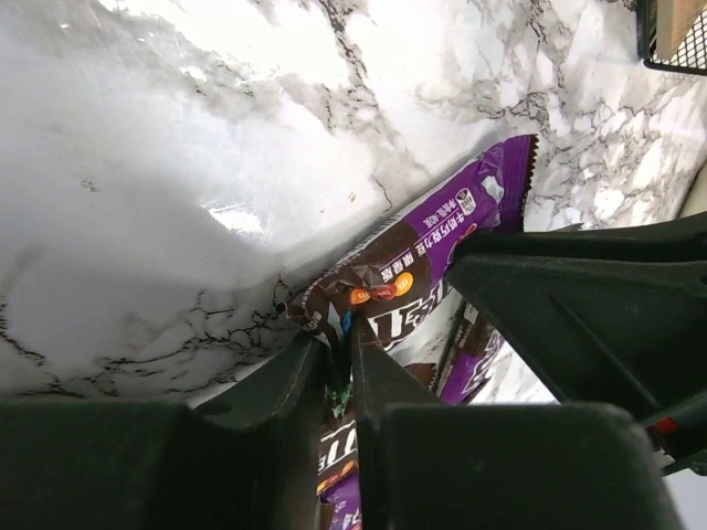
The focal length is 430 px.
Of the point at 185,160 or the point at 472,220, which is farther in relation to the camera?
the point at 472,220

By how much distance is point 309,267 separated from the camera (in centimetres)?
13.7

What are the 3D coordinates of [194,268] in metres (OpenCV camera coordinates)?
(-0.041, 0.000, 0.108)

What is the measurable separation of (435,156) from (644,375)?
0.100 meters

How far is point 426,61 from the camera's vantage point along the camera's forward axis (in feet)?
0.429

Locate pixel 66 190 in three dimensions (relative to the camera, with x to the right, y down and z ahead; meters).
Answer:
(-0.055, -0.015, 0.082)

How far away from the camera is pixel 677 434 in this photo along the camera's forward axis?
14.7cm

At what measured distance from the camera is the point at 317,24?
101 mm

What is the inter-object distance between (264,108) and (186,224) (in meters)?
0.033

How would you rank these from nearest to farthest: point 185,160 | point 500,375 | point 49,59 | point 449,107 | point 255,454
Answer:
point 255,454 → point 49,59 → point 185,160 → point 449,107 → point 500,375

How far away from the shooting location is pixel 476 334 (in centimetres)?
21.8

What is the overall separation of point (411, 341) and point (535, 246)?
7.2 cm

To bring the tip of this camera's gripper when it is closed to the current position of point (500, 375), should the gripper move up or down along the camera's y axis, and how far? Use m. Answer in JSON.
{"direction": "down", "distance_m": 0.064}

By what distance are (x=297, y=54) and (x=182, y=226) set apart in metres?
0.049

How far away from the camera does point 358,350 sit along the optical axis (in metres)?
0.108

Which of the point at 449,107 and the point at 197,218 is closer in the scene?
the point at 197,218

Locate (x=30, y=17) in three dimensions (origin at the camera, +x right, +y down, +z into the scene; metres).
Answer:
(-0.051, -0.040, 0.068)

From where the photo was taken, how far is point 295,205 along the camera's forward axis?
121 millimetres

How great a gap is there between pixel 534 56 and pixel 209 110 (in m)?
0.137

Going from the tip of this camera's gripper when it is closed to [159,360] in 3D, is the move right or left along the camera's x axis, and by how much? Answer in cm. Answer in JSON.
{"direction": "left", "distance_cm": 4.6}

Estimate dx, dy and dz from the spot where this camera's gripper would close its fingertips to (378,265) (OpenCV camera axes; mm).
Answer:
(13, -20, -14)

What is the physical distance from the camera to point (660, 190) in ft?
1.427

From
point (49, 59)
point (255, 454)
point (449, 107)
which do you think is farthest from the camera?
point (449, 107)

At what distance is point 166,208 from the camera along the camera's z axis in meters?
0.096

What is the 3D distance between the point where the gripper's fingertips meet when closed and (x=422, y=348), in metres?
0.083

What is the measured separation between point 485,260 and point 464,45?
0.234 feet

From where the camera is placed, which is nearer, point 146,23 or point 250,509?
point 250,509
